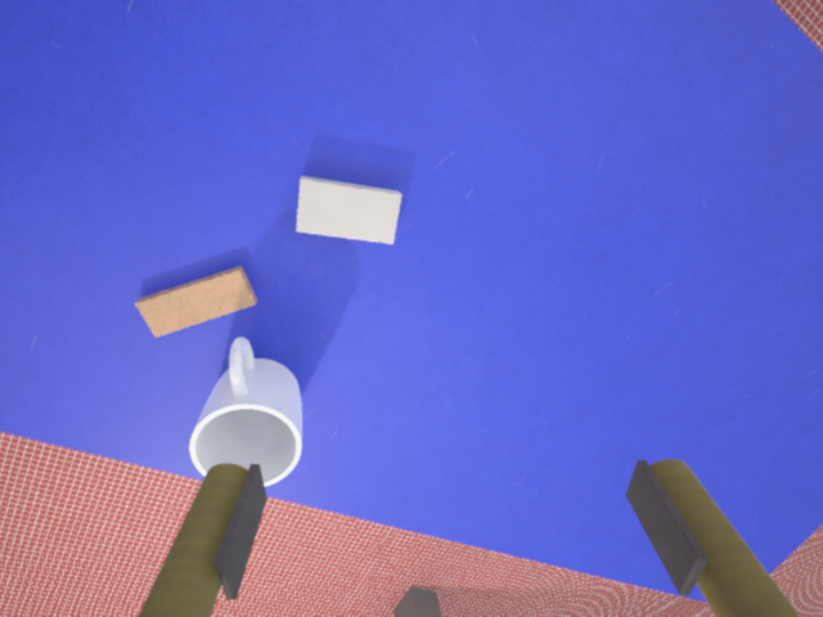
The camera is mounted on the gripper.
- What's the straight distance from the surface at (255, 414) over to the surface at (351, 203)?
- About 230 mm.
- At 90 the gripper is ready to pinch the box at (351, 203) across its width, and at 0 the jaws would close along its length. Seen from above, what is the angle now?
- About 11 deg.
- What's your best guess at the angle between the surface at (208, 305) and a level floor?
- About 0 deg.
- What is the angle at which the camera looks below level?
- About 64 deg.
